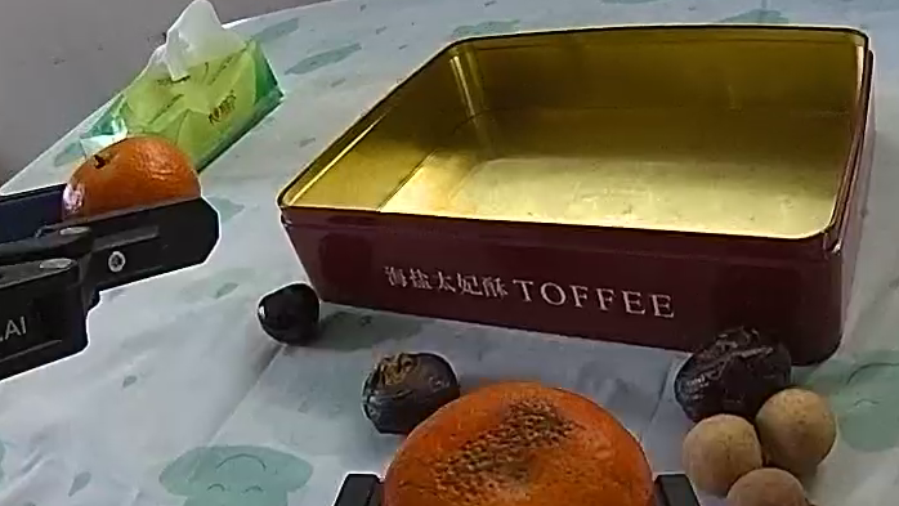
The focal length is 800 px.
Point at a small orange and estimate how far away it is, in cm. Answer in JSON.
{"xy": [137, 171], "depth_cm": 19.7}
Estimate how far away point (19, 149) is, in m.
1.57
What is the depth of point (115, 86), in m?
1.27
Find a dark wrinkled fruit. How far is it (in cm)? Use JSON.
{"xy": [738, 370], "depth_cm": 22.8}
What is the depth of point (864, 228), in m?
0.30
